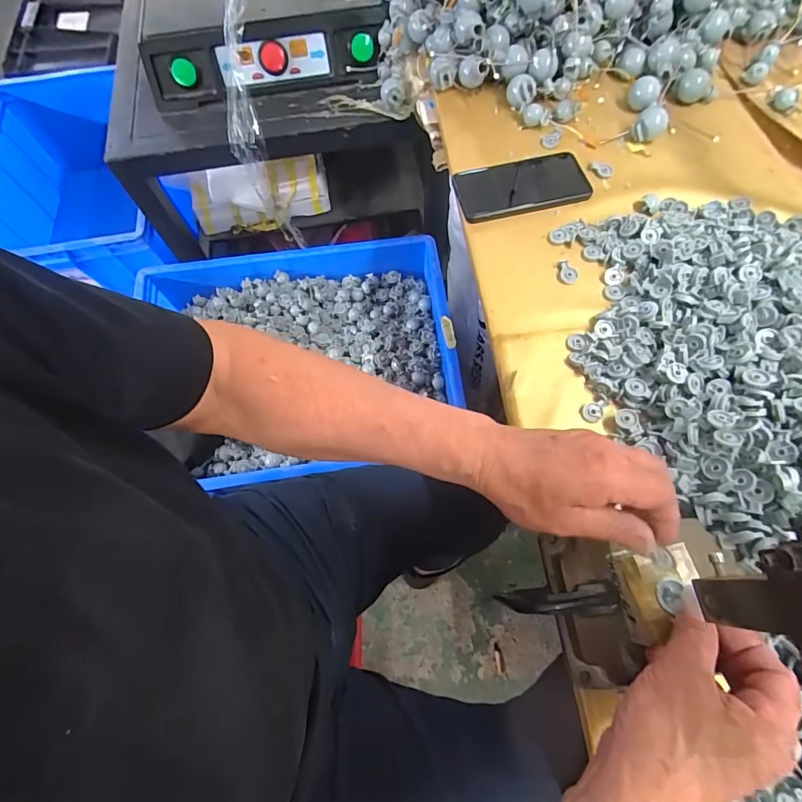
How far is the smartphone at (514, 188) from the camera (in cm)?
52.3
